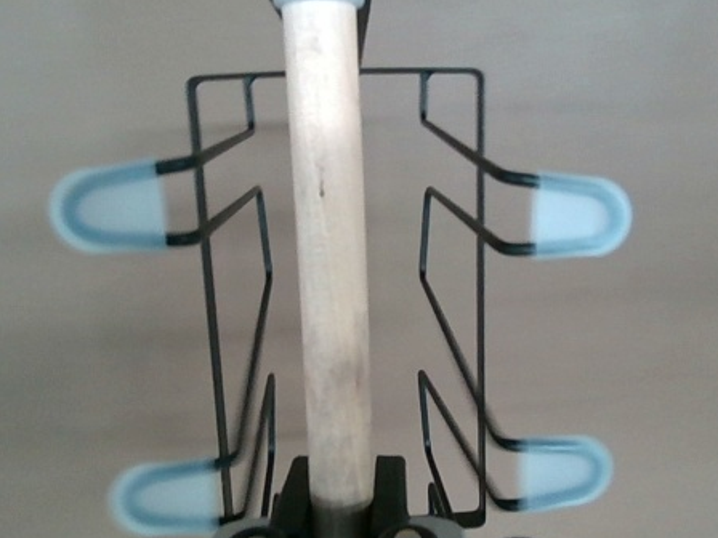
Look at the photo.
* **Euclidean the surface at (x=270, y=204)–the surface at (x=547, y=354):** 0.26 meters.
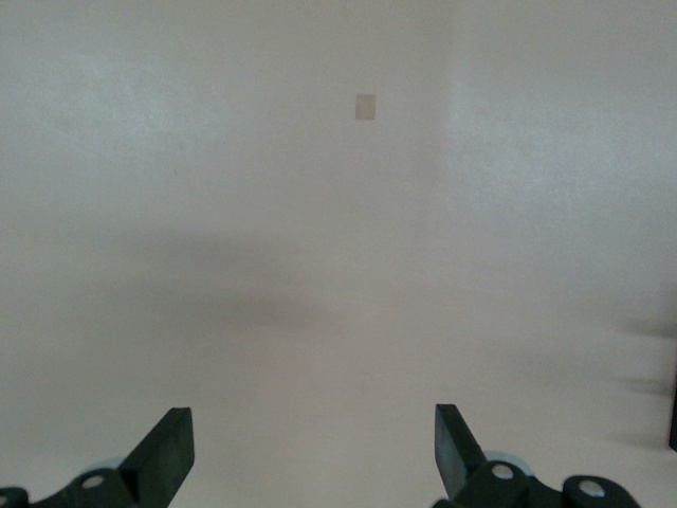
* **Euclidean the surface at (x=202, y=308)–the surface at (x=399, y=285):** 0.26 meters.
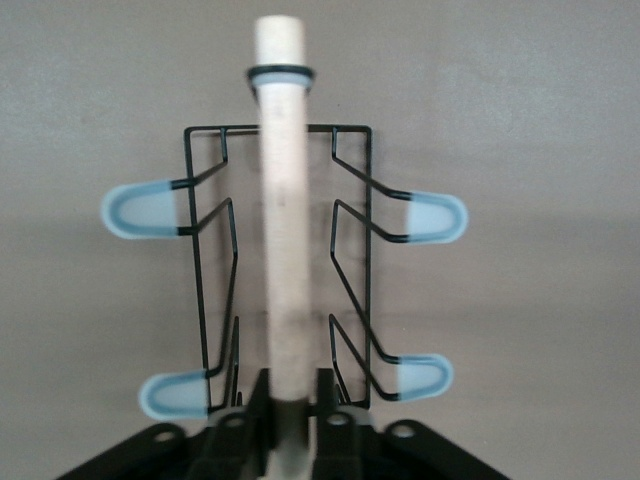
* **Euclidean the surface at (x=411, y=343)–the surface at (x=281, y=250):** 0.22 meters.
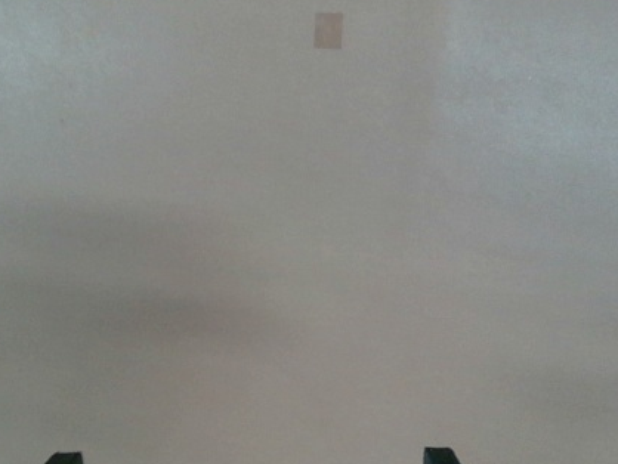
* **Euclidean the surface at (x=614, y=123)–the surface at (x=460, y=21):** 0.16 meters.
